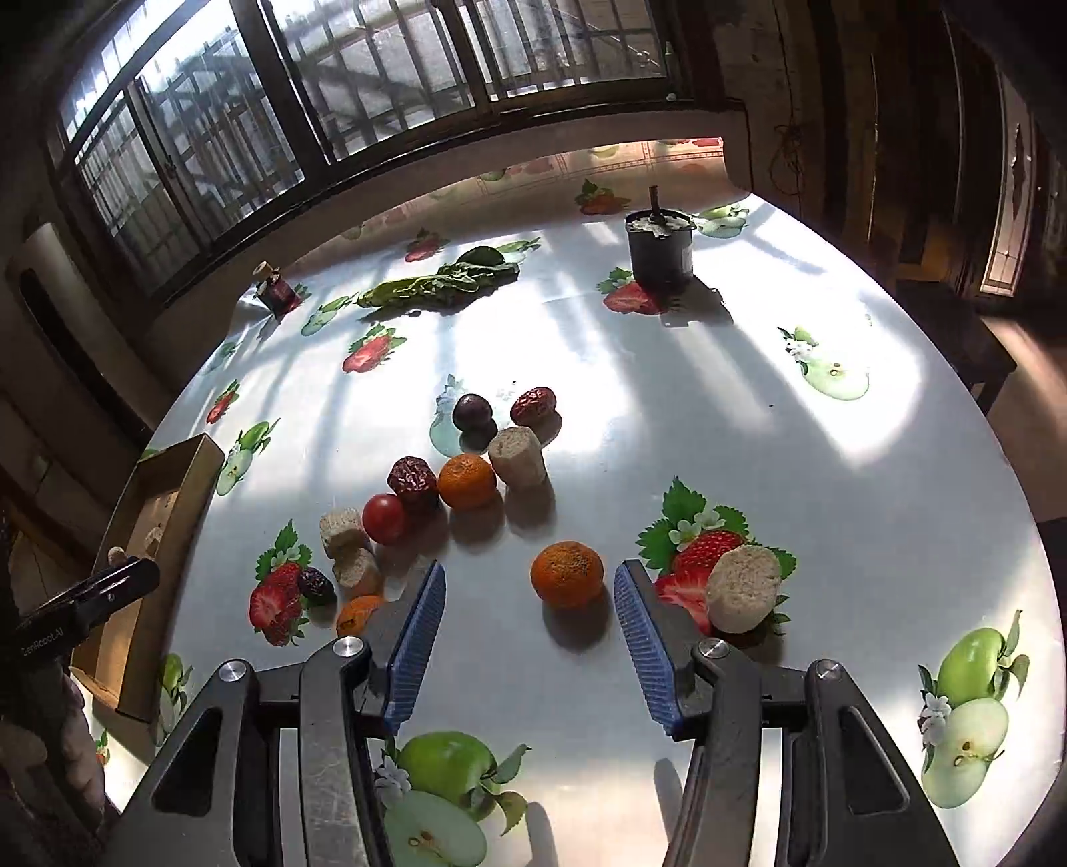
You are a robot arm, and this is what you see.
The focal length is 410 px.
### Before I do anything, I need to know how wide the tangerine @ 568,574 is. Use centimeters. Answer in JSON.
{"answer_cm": 3.2}

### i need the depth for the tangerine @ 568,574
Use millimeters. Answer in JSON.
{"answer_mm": 170}

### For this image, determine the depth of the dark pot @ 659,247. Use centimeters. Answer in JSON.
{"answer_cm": 29.7}

